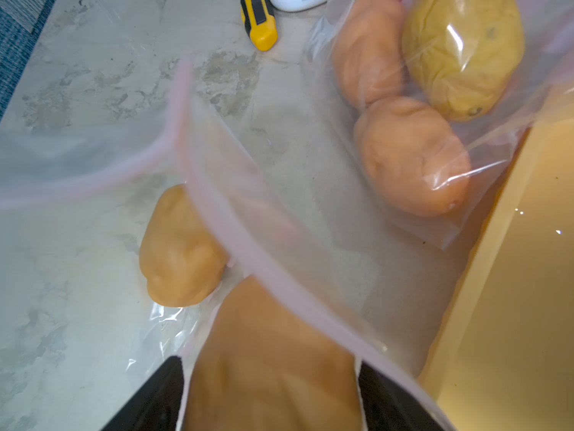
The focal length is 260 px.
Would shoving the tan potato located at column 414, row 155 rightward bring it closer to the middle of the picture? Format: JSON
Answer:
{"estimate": "no"}
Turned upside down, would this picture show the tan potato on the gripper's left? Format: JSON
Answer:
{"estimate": "yes"}
